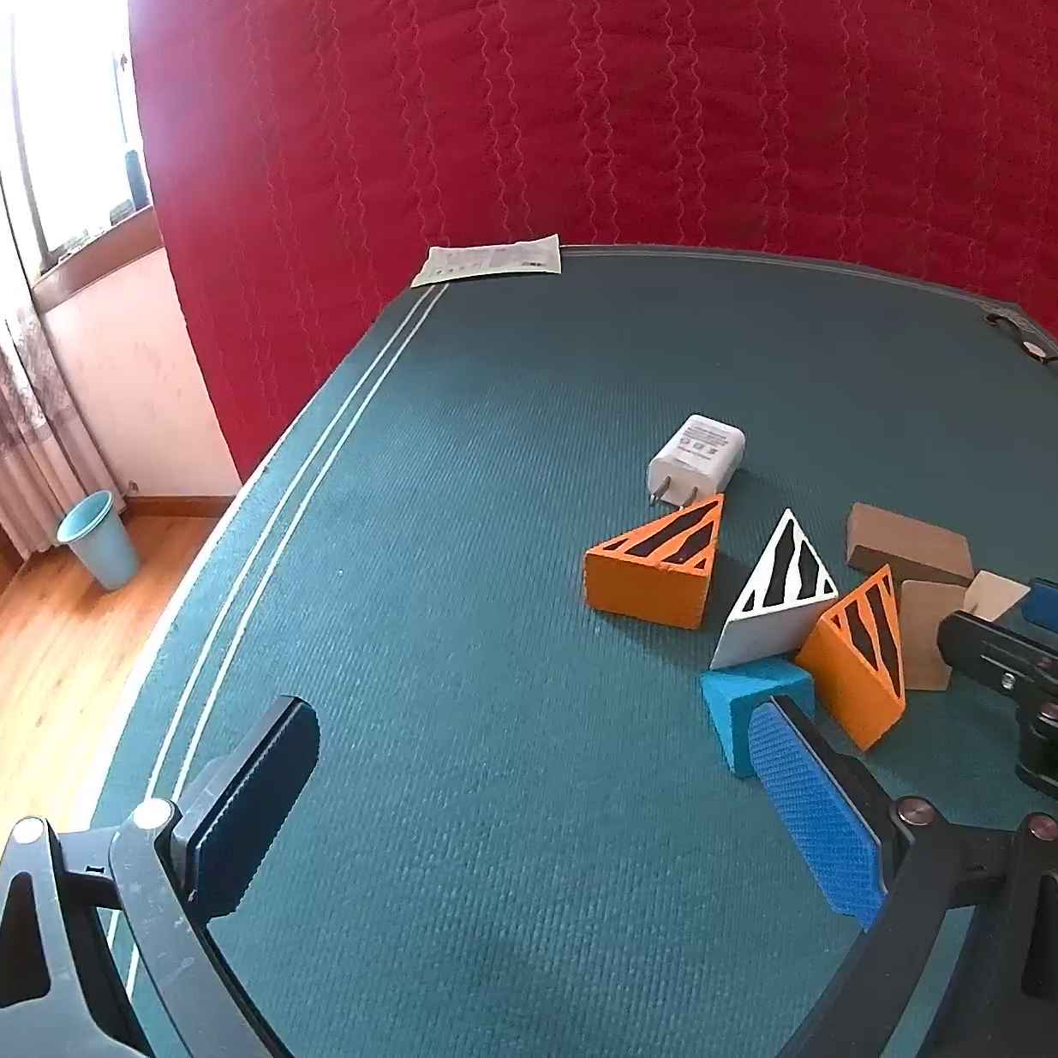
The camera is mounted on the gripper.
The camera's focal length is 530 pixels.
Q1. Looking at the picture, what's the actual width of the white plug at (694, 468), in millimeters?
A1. 30

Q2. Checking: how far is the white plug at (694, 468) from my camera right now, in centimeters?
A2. 20.3

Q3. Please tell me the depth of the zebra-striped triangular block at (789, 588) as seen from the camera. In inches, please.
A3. 5.9

